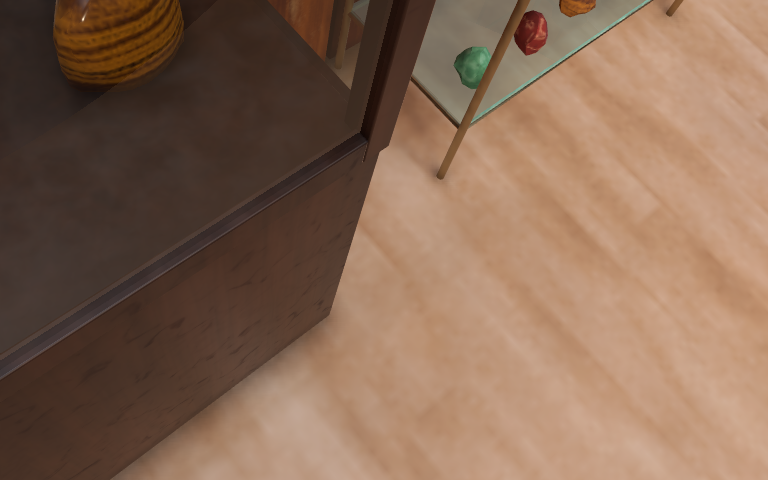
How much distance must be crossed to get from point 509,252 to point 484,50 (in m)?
0.321

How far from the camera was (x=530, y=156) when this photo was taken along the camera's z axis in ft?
4.156

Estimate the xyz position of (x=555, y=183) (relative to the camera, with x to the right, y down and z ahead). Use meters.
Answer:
(0.294, -0.097, 1.252)

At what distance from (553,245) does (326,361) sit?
42.4 cm

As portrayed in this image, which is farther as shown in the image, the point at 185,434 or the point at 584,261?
the point at 584,261

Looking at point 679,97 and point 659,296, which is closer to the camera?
point 659,296

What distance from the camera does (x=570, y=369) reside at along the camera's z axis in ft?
3.651

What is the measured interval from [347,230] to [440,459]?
407 millimetres

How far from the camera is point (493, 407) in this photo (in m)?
1.067

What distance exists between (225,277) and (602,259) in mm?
748

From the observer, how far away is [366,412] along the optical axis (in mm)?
1033

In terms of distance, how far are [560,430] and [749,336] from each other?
0.378 metres

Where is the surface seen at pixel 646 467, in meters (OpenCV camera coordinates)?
(0.384, 0.333, 1.068)

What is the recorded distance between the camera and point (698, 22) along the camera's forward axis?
4.841 feet

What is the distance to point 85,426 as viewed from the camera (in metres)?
0.703

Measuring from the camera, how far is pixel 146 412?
2.664 feet

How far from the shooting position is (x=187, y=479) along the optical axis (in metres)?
0.957

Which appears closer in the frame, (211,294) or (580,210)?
(211,294)

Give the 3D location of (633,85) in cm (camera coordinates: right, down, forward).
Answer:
(47.0, -29.1, 137.5)

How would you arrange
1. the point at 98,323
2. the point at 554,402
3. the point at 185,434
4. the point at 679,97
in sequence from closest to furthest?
the point at 98,323, the point at 185,434, the point at 554,402, the point at 679,97

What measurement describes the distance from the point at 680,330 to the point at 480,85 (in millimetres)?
528

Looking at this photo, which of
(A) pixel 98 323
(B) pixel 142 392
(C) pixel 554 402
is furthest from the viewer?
(C) pixel 554 402

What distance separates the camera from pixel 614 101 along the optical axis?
1.351 metres
